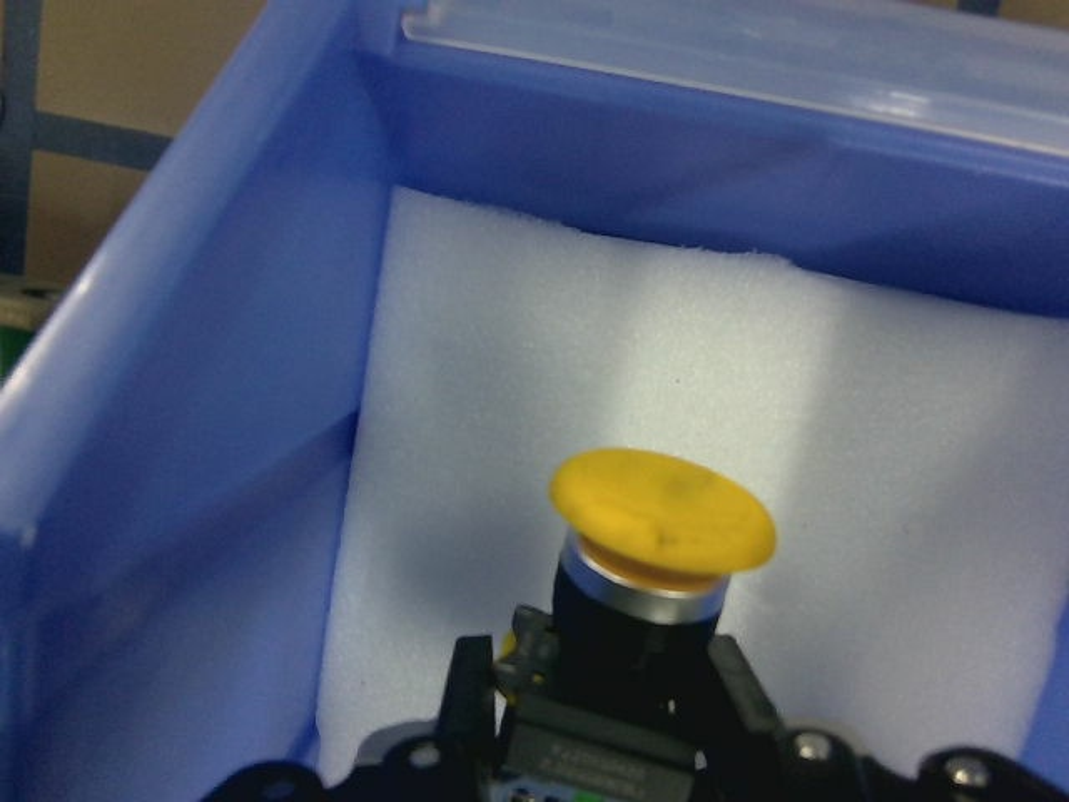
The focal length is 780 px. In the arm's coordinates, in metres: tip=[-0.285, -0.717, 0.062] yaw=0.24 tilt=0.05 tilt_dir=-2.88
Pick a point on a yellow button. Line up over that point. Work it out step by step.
Yellow button: pixel (655, 517)
Spot straight below the gripper: (595, 680)
Gap right in the picture: about 0.010 m
Gap up in the picture: about 0.039 m
Picture right, in the arm's axes = (cos(yaw), sin(yaw)) = (cos(0.24), sin(0.24)) = (0.971, 0.238)
Picture up, in the arm's axes = (-sin(yaw), cos(yaw)) = (-0.238, 0.971)
Move = gap right * picture right + gap up * picture up = 0.010 * (0.971, 0.238) + 0.039 * (-0.238, 0.971) = (0.000, 0.040) m
Goal = tip + move = (-0.285, -0.717) + (0.000, 0.040) = (-0.285, -0.677) m
Distance to move = sqrt(0.000^2 + 0.040^2) = 0.040 m
Already lined up (within 0.02 m)? 0.040 >= 0.02, so no
